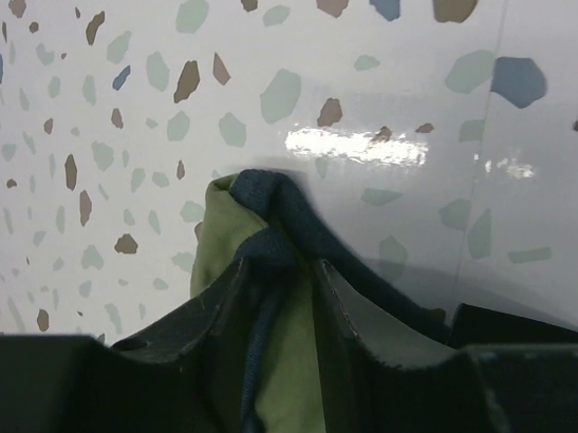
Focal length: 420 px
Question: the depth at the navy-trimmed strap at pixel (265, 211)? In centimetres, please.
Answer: ~15.5 cm

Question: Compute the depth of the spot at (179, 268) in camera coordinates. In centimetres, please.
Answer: ~19.8 cm

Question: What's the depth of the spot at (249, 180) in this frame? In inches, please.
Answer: ~6.1 in

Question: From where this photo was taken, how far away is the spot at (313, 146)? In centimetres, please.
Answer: ~15.1 cm

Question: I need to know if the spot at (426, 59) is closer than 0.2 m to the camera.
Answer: Yep

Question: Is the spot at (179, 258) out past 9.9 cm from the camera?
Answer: Yep

